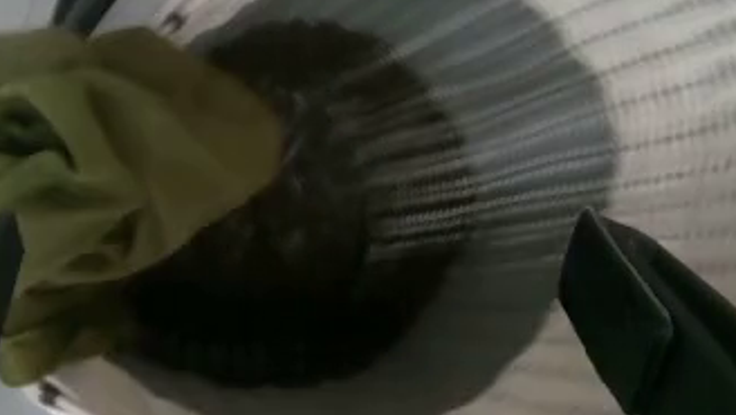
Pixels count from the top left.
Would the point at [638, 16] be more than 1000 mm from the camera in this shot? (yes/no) no
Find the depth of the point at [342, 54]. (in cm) 70.9 cm
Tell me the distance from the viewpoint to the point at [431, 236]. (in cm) 76.0 cm
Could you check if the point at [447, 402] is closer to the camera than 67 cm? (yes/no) yes
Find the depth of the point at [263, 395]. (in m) 0.568 m
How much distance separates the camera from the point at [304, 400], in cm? 56.5 cm
